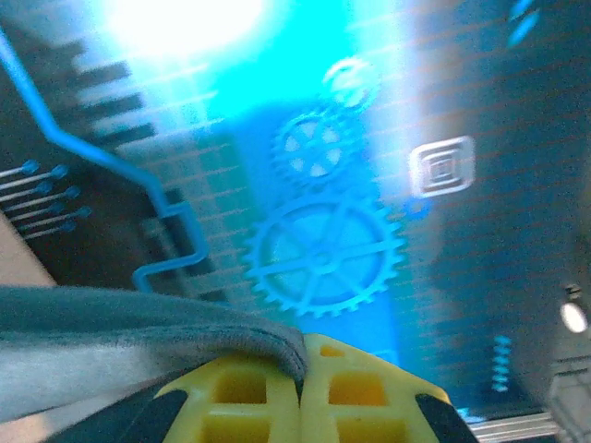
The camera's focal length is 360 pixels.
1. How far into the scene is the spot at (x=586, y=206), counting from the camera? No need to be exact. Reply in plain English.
The spot at (x=586, y=206) sits about 0.60 m away.
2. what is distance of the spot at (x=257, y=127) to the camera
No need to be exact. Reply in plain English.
About 0.53 m from the camera.
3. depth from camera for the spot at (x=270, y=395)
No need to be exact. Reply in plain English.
I'd estimate 0.06 m.
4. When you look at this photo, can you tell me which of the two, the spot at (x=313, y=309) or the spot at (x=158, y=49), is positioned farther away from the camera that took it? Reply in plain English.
Probably the spot at (x=313, y=309).
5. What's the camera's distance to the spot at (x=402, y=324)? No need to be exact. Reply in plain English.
Approximately 0.73 m.
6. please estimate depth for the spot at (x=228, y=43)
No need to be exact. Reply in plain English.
The spot at (x=228, y=43) sits about 0.47 m away.
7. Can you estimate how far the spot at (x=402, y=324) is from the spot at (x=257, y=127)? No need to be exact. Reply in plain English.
They're about 0.49 m apart.
